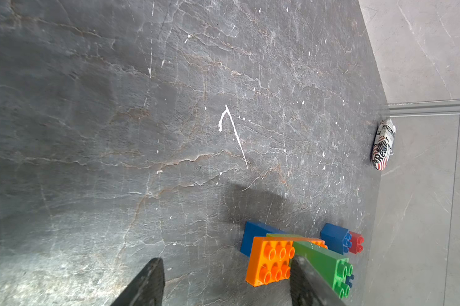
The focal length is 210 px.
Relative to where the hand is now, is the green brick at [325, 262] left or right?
right
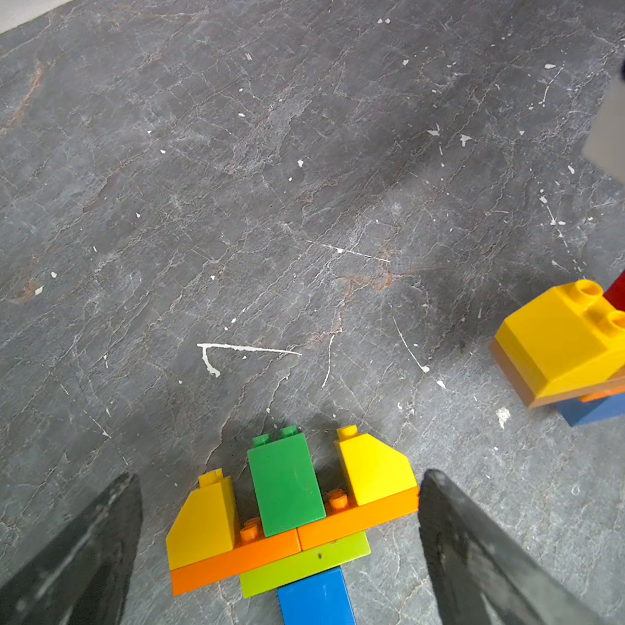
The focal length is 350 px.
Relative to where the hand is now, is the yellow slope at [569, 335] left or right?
right
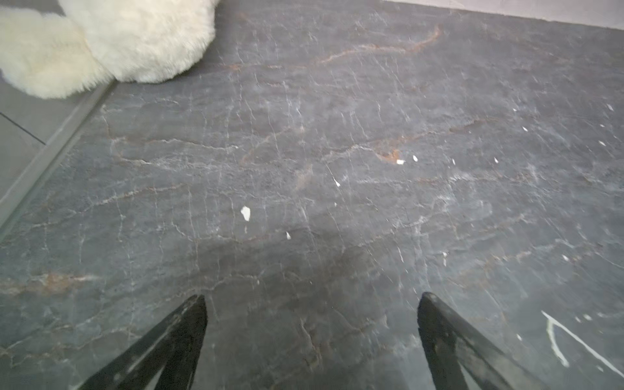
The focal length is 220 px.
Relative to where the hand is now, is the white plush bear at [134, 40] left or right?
left
